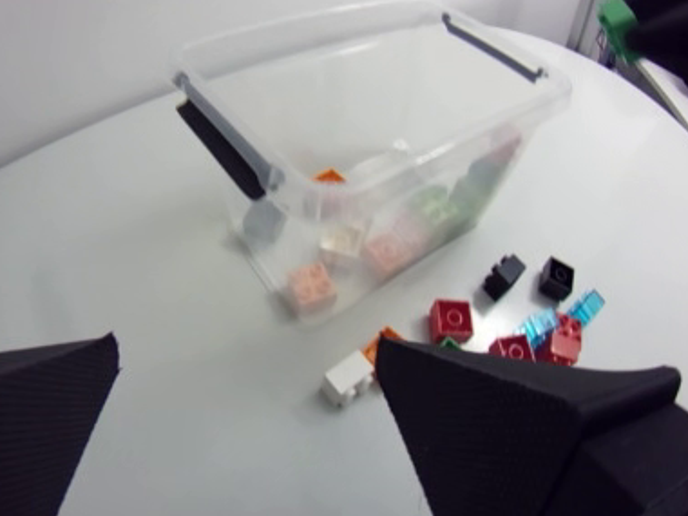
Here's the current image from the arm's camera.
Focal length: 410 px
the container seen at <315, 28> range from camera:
12 inches
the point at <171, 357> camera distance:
12 inches
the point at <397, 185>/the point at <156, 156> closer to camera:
the point at <397, 185>
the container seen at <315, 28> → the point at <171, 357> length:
12 inches
